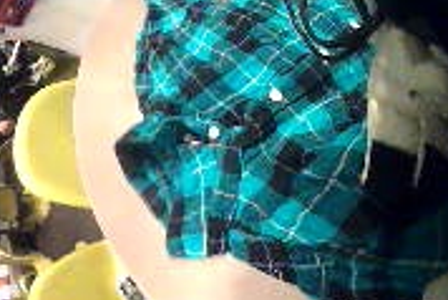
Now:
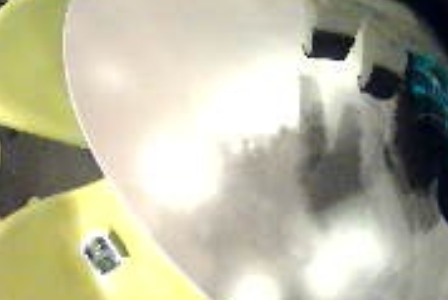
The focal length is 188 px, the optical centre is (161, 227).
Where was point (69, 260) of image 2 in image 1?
[107, 295]
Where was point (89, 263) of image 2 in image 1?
[123, 297]
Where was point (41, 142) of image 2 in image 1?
hidden
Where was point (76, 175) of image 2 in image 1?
hidden
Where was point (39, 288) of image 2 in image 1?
out of view
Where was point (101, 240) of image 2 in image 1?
[130, 279]
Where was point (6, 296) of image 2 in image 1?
out of view
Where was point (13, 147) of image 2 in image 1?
hidden
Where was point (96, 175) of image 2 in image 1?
hidden
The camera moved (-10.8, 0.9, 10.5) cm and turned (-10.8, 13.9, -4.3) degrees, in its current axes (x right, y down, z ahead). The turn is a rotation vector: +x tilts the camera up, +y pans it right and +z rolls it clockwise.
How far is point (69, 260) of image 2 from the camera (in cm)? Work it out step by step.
Match in image 1: (107, 295)
Lens distortion: too large to triangulate
Estimated depth: about 64.1 cm
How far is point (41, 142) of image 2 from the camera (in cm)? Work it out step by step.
Match in image 1: hidden, so can't triangulate
Estimated depth: about 132.6 cm
